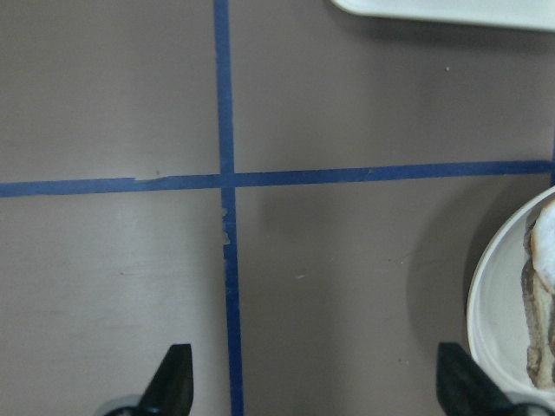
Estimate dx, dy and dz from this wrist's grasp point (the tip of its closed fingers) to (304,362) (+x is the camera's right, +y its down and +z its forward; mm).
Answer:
(7, 61, 151)

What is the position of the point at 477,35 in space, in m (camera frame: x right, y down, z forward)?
(0.136, -0.119, 0.275)

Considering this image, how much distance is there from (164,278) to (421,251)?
191mm

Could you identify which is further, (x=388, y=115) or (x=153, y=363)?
(x=153, y=363)

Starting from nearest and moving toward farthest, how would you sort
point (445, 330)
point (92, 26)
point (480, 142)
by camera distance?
point (92, 26) → point (480, 142) → point (445, 330)

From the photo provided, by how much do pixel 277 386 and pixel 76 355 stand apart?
0.505 ft

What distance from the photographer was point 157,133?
27.8 centimetres

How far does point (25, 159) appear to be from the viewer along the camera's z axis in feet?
0.91

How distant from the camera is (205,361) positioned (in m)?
0.31

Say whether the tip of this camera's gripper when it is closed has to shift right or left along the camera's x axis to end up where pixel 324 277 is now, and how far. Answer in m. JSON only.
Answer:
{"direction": "right", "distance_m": 0.021}

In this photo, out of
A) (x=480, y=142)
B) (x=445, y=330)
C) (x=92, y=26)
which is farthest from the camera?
(x=445, y=330)

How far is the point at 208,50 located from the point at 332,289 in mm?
191

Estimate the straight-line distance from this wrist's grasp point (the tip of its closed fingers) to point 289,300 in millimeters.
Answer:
143

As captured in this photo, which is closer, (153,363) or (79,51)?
(79,51)

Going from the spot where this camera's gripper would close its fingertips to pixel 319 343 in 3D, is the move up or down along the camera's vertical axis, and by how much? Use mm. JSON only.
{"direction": "down", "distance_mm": 46}

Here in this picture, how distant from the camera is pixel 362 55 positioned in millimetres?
275

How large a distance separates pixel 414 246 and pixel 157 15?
9.51 inches

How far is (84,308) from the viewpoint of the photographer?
0.30m

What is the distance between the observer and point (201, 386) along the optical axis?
0.31 metres

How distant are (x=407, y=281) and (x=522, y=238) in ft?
0.29

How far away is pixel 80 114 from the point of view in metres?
0.27

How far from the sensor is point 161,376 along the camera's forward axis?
122mm

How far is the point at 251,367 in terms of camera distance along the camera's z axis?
31.0 centimetres

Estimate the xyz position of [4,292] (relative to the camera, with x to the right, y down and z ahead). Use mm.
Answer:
(-200, 60, 292)

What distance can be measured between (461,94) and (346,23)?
95 millimetres

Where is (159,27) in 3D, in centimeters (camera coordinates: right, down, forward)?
(-8.0, -12.1, 26.7)

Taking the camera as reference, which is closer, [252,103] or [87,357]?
[252,103]
